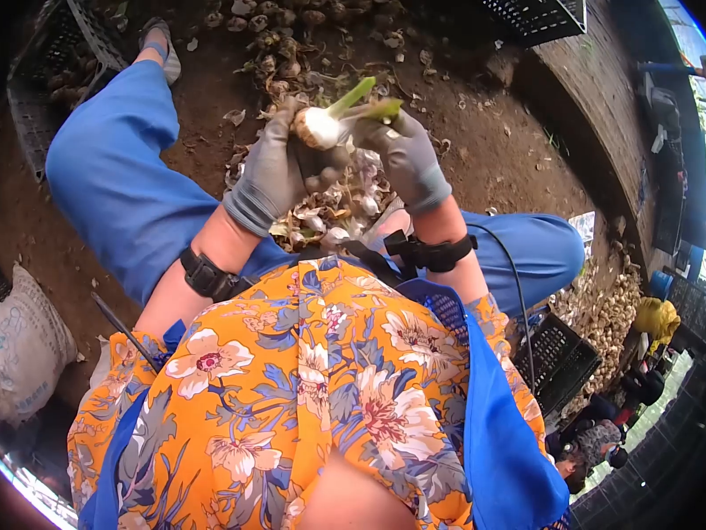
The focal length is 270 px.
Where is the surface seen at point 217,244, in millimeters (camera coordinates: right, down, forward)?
(-142, -21, 259)

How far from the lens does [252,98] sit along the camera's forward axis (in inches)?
19.49

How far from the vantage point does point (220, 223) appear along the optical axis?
259 millimetres

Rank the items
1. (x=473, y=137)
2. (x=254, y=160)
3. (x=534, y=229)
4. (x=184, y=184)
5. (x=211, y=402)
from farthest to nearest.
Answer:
1. (x=473, y=137)
2. (x=534, y=229)
3. (x=184, y=184)
4. (x=254, y=160)
5. (x=211, y=402)

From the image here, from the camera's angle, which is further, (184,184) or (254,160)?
(184,184)

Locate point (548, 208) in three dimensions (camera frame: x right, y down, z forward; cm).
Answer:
(70.7, -19.7, 77.7)

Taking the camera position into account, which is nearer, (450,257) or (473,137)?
(450,257)

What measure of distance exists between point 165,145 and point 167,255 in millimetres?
240

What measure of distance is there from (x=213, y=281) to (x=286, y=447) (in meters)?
0.194

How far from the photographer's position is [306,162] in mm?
297

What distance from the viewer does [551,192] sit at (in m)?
0.758

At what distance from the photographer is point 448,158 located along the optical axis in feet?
2.081

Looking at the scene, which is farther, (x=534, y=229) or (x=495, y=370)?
(x=534, y=229)

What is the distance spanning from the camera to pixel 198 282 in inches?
10.01

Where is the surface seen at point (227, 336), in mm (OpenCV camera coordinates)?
(-83, 47, 161)

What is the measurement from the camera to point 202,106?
47.8 cm

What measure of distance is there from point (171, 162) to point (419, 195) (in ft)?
1.858

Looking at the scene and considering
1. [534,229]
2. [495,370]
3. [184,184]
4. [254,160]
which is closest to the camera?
[495,370]

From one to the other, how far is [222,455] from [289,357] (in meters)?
0.081

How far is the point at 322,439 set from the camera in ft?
0.440

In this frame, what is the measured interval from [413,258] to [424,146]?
14.2 cm

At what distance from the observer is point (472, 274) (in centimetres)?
31.5

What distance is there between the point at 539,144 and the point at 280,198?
0.871 meters
